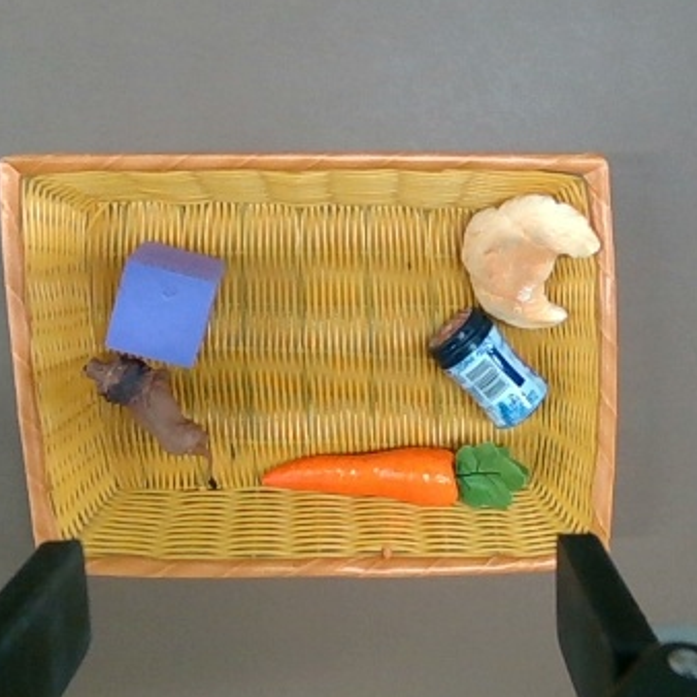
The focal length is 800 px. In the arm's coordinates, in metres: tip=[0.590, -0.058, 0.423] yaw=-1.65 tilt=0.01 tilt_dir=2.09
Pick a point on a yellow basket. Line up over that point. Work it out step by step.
Yellow basket: pixel (339, 244)
Spot straight below the gripper: (360, 270)
Gap right in the image ~ -0.015 m
Gap up in the image ~ 0.020 m
Image right, in the arm's axes = (cos(yaw), sin(yaw)) = (cos(-1.65), sin(-1.65)) = (-0.079, -0.997)
Image up, in the arm's axes = (-sin(yaw), cos(yaw)) = (0.997, -0.079)
Move = gap right * image right + gap up * image up = -0.015 * (-0.079, -0.997) + 0.020 * (0.997, -0.079) = (0.021, 0.013) m
Target = tip + move = (0.590, -0.058) + (0.021, 0.013) = (0.611, -0.045) m
Length of the move = sqrt(0.021**2 + 0.013**2) = 0.025 m
Already lined up (within 0.02 m)? 0.025 >= 0.02, so no
